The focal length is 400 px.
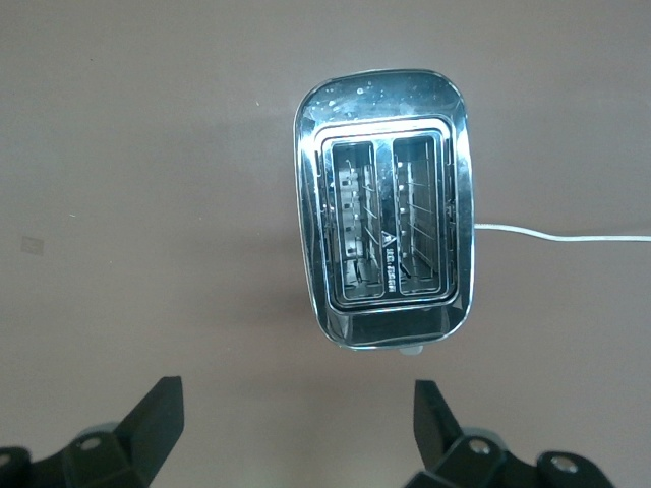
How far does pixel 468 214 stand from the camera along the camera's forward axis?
35.2 cm

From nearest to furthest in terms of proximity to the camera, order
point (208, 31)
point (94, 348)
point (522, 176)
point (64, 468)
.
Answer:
point (64, 468)
point (208, 31)
point (522, 176)
point (94, 348)

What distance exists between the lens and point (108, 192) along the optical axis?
522 mm

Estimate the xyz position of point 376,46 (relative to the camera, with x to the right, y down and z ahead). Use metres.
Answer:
(0.061, -0.251, 0.493)

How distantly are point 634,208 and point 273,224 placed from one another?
0.492m

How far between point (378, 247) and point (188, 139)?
306mm

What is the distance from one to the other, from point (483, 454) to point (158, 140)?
20.60 inches

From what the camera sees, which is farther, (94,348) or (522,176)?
(94,348)

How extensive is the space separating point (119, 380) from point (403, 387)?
417 millimetres

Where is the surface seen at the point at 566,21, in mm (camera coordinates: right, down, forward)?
(298, -280, 488)

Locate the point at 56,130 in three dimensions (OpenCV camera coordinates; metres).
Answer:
(-0.354, -0.150, 0.507)

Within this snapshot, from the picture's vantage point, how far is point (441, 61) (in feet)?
1.629

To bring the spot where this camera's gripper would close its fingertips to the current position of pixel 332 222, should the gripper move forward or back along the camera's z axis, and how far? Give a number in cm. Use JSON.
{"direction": "forward", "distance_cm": 18.8}

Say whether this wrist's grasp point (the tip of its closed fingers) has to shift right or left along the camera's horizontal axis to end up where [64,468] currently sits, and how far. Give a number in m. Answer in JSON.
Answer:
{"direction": "left", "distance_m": 0.057}

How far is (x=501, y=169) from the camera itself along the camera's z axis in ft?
1.711

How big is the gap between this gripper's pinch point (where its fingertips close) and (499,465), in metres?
0.085

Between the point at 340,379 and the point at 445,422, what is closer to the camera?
the point at 445,422

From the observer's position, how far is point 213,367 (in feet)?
1.870

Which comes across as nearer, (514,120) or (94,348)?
(514,120)

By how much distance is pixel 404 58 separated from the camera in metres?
0.496

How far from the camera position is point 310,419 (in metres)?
0.587

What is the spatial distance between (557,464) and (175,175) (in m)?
0.518

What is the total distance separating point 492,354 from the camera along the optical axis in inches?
22.45

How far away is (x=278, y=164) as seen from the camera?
51.9 cm

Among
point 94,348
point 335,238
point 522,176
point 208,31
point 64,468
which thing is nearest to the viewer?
point 64,468

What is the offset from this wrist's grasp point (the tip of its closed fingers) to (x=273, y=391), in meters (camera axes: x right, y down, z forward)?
(-0.070, 0.156, 0.414)

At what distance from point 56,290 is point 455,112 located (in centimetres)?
56.0
